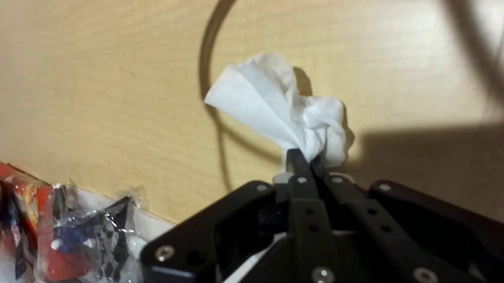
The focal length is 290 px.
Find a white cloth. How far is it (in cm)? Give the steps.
Pixel: (268, 96)
Edges: (226, 67), (346, 152)
Span in the image = sqrt((346 - 226)**2 + (152 - 67)**2) = 147 px
Actual span ~ 8.2 cm
Distance from the camera = focal length * actual span / span in the image = 290 * 8.2 / 147 = 16.2 cm
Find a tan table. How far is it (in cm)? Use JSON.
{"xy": [117, 90], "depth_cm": 27.3}
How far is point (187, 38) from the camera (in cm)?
21.5
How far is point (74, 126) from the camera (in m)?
0.328
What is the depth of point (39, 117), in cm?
37.5
